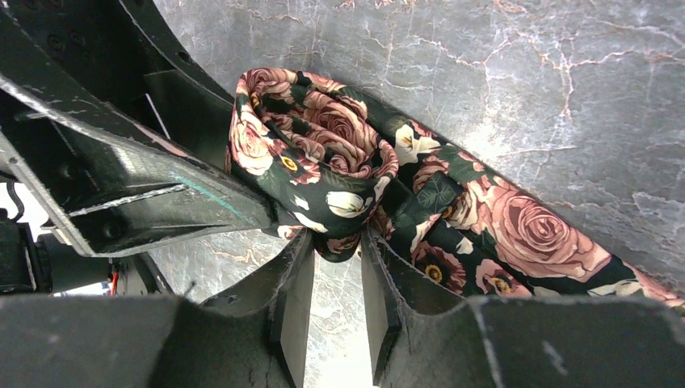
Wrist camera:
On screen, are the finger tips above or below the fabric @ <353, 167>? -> below
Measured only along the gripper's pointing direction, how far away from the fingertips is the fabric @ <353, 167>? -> 12 millimetres
